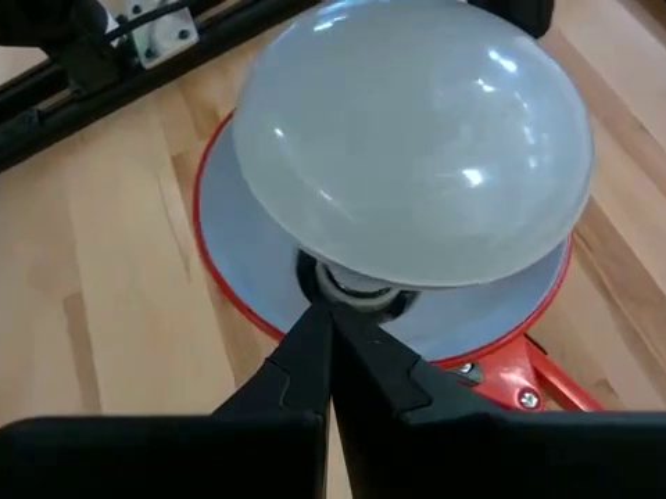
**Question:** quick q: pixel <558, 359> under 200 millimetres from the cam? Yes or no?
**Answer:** No.

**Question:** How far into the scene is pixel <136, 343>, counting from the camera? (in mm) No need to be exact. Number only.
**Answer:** 294

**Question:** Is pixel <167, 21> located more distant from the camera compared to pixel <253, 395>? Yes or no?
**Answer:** Yes.

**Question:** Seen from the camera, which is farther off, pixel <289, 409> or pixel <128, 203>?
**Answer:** pixel <128, 203>

